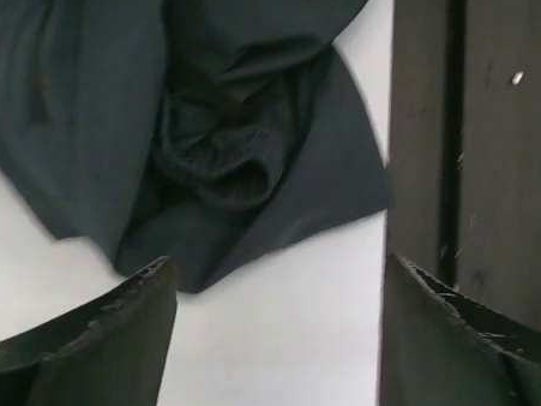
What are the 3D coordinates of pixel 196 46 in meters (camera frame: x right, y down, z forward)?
(-0.038, -0.080, 0.243)

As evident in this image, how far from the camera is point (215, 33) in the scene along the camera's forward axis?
0.237 metres

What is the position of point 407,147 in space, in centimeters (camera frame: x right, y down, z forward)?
(8.4, -3.4, 28.6)

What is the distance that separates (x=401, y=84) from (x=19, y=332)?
0.951ft

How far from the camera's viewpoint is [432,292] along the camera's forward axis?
4.24 inches

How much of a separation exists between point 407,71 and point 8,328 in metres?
0.302

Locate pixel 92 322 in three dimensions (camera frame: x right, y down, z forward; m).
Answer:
(-0.035, 0.024, 0.093)

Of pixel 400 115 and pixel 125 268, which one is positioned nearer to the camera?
pixel 125 268

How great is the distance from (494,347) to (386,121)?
0.719 feet

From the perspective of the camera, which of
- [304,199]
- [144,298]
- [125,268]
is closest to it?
[144,298]

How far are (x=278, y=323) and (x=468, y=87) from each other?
0.591 ft

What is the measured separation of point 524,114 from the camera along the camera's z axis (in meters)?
0.266

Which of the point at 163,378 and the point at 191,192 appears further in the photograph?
the point at 163,378

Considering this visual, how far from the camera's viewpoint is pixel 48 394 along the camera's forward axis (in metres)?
0.069

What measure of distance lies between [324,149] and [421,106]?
7.4 cm

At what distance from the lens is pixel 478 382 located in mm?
75

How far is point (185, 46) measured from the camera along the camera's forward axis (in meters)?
0.243

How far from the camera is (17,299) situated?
307 millimetres

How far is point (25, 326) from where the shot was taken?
30.6 centimetres

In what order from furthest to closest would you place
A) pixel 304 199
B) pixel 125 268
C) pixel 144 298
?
pixel 304 199
pixel 125 268
pixel 144 298

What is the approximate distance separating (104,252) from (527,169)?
234mm

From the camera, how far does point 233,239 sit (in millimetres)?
249

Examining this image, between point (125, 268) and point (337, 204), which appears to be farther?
point (337, 204)
